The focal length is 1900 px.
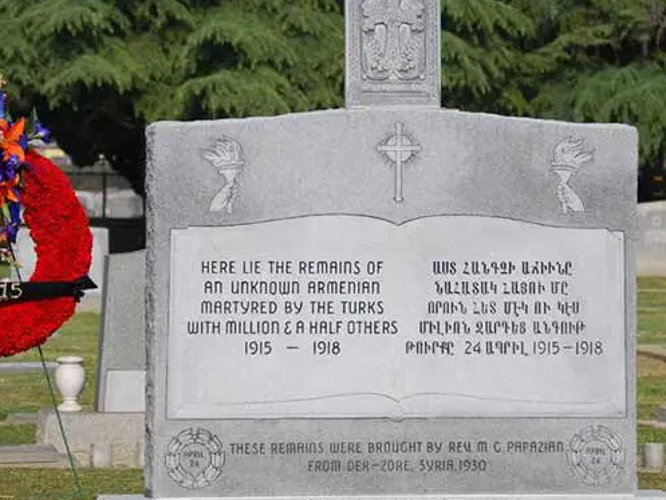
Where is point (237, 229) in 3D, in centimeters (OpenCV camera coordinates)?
(-46, -10, 916)

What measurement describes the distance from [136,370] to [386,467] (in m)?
5.32

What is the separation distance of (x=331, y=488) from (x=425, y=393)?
2.11ft

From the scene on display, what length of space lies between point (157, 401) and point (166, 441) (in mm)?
197

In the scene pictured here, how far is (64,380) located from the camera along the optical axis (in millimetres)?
14724

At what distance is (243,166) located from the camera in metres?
9.17

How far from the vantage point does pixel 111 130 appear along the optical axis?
46.5 metres

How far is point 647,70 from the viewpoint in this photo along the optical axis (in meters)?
43.7

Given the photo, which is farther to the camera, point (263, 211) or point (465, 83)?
point (465, 83)

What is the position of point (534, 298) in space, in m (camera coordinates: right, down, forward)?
(0.98, 0.24, 9.28)

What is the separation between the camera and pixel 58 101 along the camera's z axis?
38886 mm

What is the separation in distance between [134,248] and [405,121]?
3463 cm

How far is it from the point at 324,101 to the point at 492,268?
30.7 m

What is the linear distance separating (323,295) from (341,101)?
31.0 metres

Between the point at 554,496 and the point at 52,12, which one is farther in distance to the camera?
the point at 52,12

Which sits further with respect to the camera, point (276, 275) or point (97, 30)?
point (97, 30)

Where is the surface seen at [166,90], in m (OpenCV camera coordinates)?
(-3.48, -3.35, 40.06)

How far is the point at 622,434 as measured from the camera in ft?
30.4

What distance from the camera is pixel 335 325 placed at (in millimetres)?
9179

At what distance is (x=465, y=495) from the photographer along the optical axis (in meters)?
9.15

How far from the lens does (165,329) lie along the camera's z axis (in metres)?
9.12
